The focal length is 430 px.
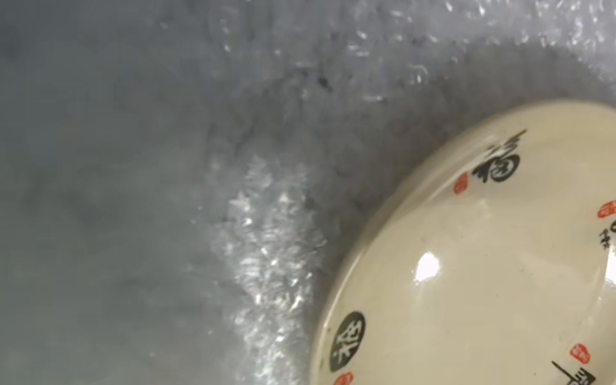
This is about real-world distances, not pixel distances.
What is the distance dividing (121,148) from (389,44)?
64 mm

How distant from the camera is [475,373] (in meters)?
0.148

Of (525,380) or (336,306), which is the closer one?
(336,306)

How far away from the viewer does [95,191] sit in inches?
4.29

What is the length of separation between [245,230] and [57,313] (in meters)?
0.043

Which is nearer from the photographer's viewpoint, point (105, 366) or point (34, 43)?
point (34, 43)

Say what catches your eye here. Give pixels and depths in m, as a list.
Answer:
- plate (487, 313): 0.141 m

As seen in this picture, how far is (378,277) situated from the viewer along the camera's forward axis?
0.399ft

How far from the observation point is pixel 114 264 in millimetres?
115

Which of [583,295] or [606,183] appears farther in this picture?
[583,295]

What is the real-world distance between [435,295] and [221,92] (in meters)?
0.082

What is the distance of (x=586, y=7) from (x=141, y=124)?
0.126m

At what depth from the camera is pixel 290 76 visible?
0.357 feet

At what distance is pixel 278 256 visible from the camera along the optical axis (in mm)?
124

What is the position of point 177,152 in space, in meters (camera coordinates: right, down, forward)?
(-0.027, -0.008, 0.110)

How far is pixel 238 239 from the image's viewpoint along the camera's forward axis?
11.9 centimetres

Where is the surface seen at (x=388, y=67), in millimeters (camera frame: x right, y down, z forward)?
(22, -30, 113)

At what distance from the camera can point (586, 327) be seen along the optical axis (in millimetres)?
152
